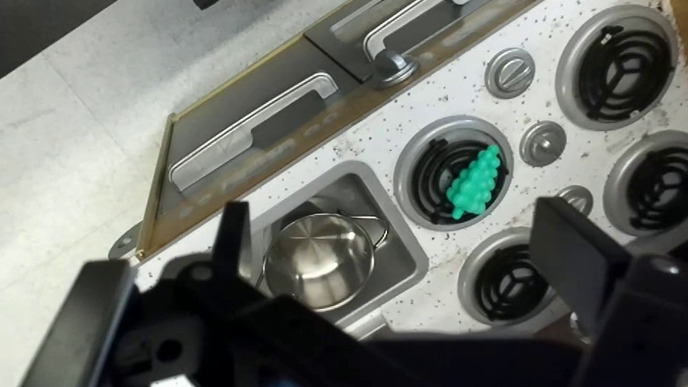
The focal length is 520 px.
For this image, determine the depth of the knob located at (510, 73). Reply in plain English.
Answer:
It's 21.3in away.
Not the length, the width: how wide is the knob located at (510, 73)? Reply in plain English.
Answer:
Just about 2.0in.
